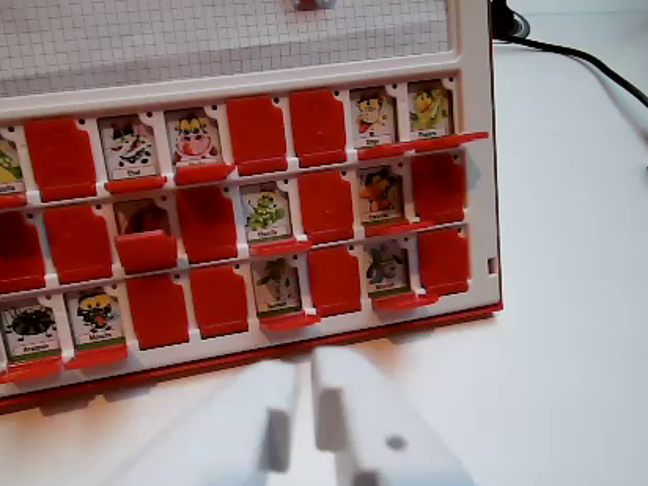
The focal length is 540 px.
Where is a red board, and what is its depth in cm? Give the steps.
Pixel: (77, 228)
Opposite edges: (73, 206), (84, 279)
Size in the image = sqrt((84 - 73)^2 + (279 - 206)^2) = 74 px
Real size: about 3.5 cm
Distance = focal length * real size / size in the image = 540 * 3.5 / 74 = 25.5 cm
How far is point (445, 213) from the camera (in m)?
0.292
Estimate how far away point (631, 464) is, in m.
0.265
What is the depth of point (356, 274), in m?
0.290
